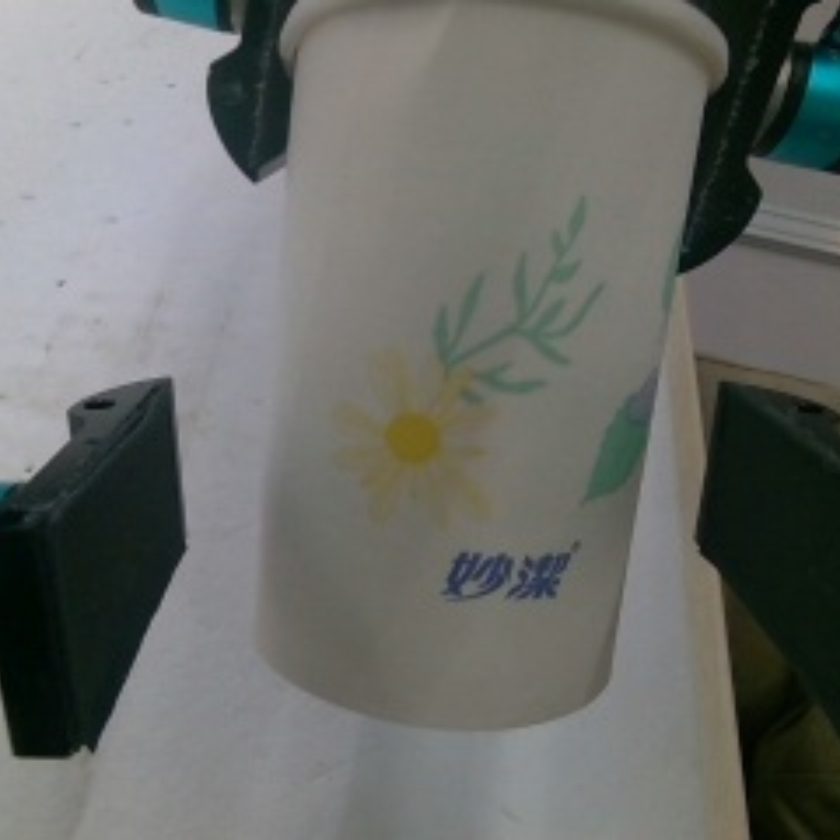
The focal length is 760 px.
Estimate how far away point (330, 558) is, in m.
0.091
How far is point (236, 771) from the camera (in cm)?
17.2
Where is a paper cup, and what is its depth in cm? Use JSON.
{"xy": [495, 113], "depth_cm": 7.6}
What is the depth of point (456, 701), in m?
0.091
